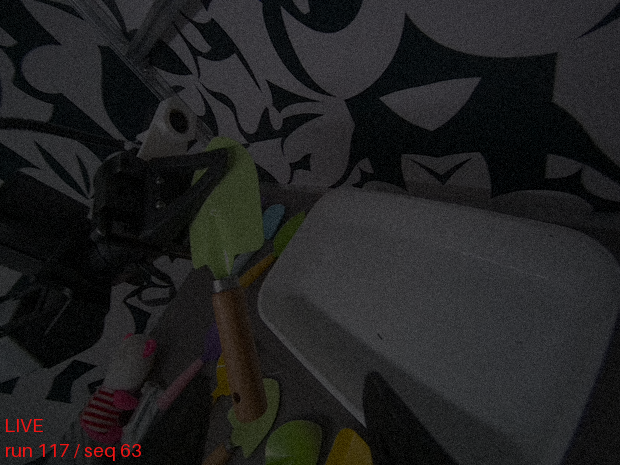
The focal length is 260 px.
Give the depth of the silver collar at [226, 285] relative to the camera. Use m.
around 0.17 m

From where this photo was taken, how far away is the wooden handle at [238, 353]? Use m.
around 0.16 m

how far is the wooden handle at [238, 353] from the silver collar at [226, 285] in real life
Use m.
around 0.04 m

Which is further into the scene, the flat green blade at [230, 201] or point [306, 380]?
point [306, 380]

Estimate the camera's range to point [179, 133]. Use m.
around 0.24 m

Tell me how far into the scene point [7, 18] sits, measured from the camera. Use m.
around 0.43 m

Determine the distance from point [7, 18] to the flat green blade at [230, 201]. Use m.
around 0.65 m

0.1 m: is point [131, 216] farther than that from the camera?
yep

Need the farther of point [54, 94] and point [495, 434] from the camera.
point [54, 94]

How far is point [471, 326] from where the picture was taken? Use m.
around 0.31 m

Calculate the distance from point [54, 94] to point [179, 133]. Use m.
around 0.50 m

